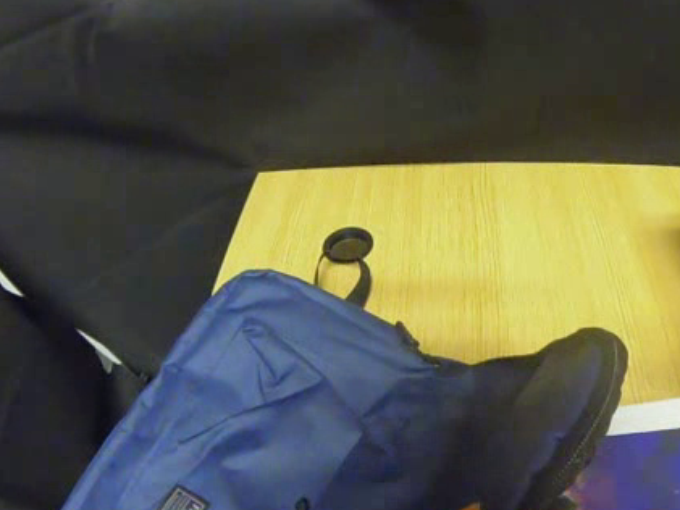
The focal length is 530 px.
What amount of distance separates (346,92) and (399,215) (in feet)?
0.564

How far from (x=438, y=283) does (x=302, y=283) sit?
0.182 metres

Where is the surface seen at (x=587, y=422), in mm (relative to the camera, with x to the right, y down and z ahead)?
(69, 54, 127)

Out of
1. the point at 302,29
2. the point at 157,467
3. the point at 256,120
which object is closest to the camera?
the point at 157,467

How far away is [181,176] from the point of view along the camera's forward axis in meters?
0.634

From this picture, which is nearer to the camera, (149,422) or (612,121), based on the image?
(149,422)

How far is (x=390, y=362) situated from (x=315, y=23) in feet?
1.167

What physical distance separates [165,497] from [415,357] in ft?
0.695

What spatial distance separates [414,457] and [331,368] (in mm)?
93

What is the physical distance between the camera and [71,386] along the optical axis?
2.319 feet

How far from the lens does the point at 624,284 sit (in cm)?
47.2

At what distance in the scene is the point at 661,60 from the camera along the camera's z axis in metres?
0.407

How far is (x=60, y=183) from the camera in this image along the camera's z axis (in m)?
0.575

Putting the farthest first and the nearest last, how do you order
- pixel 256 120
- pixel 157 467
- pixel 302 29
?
pixel 256 120
pixel 302 29
pixel 157 467

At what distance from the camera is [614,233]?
1.701 ft

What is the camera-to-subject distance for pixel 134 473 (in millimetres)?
303

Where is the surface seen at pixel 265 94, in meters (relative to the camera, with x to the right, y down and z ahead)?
(-0.089, -0.196, 0.540)

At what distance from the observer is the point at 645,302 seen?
0.453 metres

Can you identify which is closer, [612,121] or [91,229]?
[612,121]

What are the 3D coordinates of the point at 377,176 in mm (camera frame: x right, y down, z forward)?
(44, -112, 646)

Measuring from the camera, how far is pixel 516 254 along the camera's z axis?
20.72 inches

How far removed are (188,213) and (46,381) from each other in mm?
348

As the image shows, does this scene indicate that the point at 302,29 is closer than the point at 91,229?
Yes
